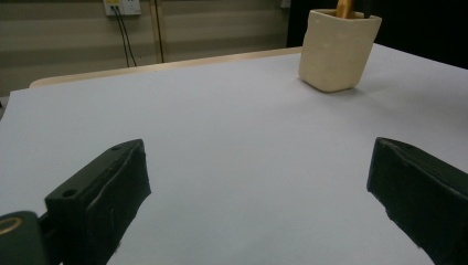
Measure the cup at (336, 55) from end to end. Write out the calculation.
Actual size: about 10.4 cm
Opposite edges: (328, 92), (344, 19)
Apparent size = sqrt((344 - 328)^2 + (92 - 19)^2) = 75 px
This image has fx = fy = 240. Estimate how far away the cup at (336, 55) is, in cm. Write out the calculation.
Depth = focal length * actual size / apparent size = 240 * 10.4 / 75 = 33.3 cm
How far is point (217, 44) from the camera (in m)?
1.600
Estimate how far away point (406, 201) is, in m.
0.077
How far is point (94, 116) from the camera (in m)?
0.295
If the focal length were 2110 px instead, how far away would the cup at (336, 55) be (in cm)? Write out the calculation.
Depth = focal length * actual size / apparent size = 2110 * 10.4 / 75 = 292.6 cm
